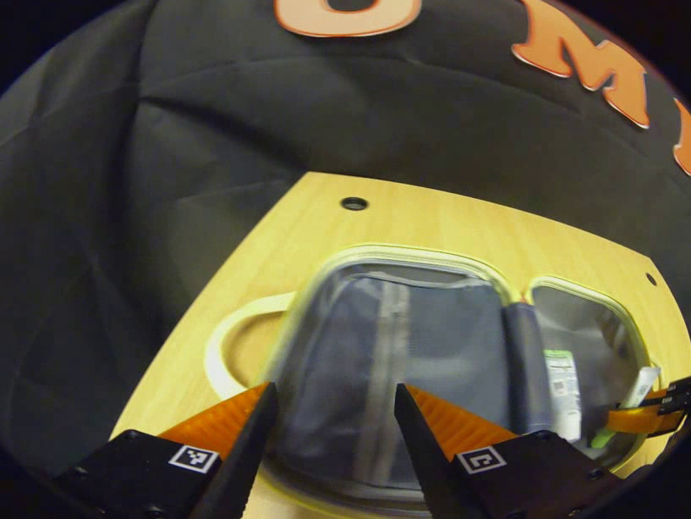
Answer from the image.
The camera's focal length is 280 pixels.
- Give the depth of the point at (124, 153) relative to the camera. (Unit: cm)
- 43.3 centimeters.
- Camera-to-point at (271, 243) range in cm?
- 37.5 centimeters.
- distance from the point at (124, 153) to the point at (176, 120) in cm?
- 16.0 centimeters.
